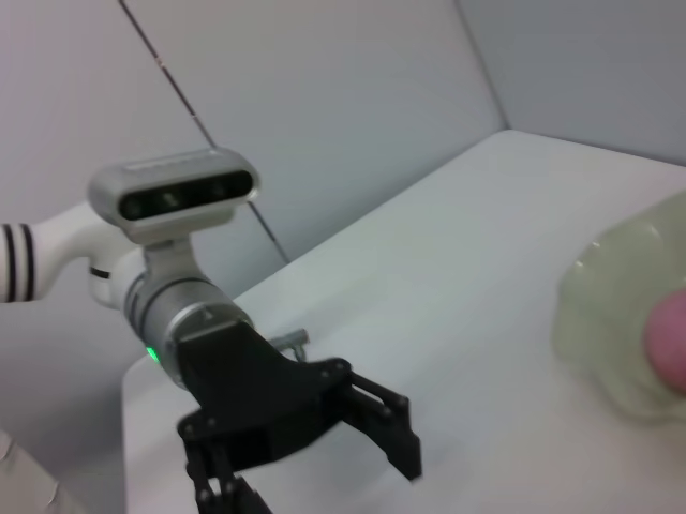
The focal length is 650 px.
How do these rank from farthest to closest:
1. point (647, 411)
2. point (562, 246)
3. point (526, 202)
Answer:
point (526, 202) → point (562, 246) → point (647, 411)

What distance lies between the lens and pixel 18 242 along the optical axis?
17.88 inches

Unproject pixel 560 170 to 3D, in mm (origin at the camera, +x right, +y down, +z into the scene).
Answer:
(231, -97, 718)

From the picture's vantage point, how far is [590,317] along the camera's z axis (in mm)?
445

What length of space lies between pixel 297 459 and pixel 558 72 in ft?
1.584

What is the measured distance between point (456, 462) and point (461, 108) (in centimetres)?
54.3

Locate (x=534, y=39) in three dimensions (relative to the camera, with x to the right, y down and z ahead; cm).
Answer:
(19.8, -23.7, 70.5)

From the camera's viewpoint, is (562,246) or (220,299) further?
(562,246)

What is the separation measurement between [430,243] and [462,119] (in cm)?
23.6

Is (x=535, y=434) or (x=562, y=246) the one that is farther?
(x=562, y=246)

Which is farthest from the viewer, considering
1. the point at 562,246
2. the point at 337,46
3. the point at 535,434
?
the point at 337,46

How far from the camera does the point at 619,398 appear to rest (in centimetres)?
36.2

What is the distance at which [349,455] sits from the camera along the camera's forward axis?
1.630 ft

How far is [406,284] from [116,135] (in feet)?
1.243

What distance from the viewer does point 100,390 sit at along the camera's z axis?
835 mm

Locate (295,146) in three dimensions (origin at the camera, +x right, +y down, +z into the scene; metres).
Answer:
(-0.070, -0.143, 0.821)

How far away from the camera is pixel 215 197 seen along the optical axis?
0.376 m

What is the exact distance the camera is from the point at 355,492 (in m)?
0.464

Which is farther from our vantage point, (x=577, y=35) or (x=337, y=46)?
(x=337, y=46)

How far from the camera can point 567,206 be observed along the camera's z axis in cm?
64.9

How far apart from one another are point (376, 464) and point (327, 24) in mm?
529

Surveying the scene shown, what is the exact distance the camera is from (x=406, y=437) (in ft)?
1.065

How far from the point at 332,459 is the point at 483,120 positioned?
54.3cm
